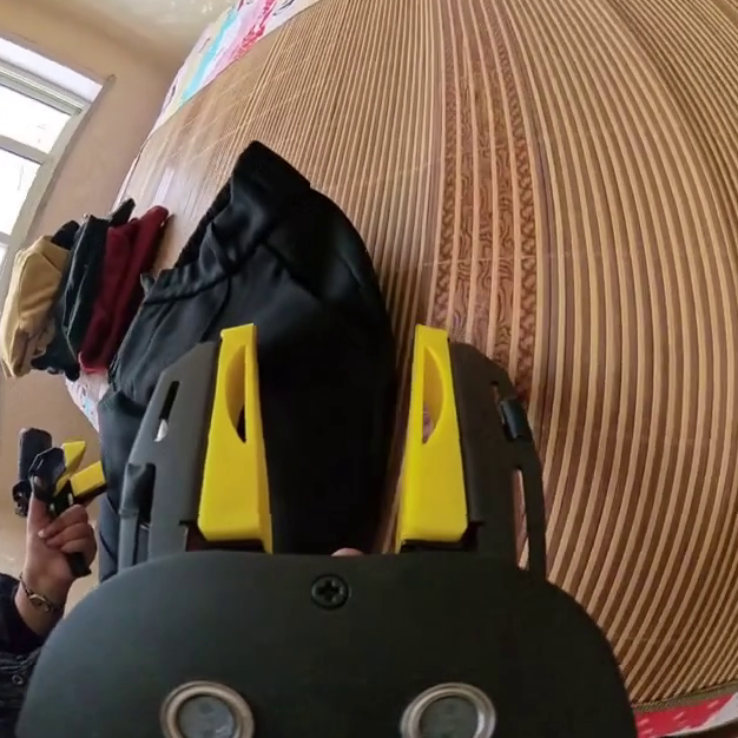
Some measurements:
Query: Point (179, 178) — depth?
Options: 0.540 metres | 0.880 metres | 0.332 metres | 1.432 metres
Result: 0.540 metres
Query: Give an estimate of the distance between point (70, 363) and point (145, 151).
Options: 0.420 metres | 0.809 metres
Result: 0.809 metres
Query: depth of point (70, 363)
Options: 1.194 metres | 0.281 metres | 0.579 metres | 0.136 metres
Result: 0.579 metres
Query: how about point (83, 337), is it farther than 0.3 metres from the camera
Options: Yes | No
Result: Yes
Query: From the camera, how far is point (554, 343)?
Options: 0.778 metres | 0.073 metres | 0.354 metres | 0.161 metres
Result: 0.161 metres
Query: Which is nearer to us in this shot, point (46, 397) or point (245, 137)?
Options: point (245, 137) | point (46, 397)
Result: point (245, 137)
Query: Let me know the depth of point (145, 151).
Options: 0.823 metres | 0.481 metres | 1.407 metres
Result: 0.823 metres
